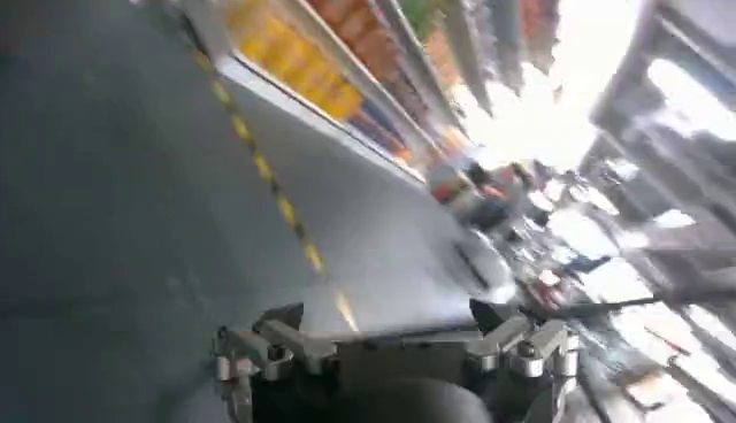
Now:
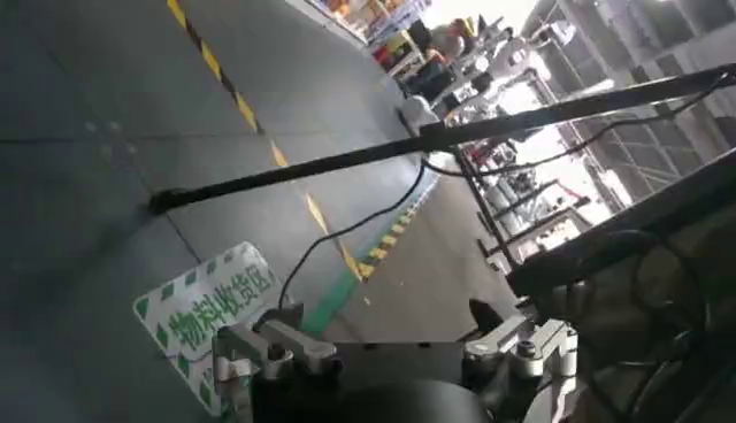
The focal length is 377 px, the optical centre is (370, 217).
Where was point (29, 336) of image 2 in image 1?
out of view
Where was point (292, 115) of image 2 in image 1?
[357, 258]
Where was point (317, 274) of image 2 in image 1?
out of view
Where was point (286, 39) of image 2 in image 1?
[355, 185]
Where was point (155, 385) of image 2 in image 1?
out of view
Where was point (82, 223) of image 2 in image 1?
[140, 388]
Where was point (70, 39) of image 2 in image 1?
[173, 200]
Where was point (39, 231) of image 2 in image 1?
[98, 400]
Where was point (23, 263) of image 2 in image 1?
out of view
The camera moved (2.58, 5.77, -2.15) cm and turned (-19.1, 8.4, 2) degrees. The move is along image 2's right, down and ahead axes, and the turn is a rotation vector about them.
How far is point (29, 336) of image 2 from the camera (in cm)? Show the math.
Same point in image 1: out of view, so can't triangulate
Estimated depth ≈ 36.3 cm
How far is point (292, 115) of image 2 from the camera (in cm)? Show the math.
Same point in image 1: (357, 258)
Lens distortion: small
Without the rotation = (357, 258) rotated by (19.1, -8.4, -2) degrees = (299, 132)
Disparity in y = 132 − 115 = 17 px
Pixels from centre = 132 − 217 = -85 px
Depth = (focal length × move down − pixels from centre × move ahead) ÷ disparity = (377 × 5.77 − (-85) × (-2.15)) ÷ 17 = (2175.29 − 182.75) ÷ 17 = 1992.54 ÷ 17 = 117.2 cm
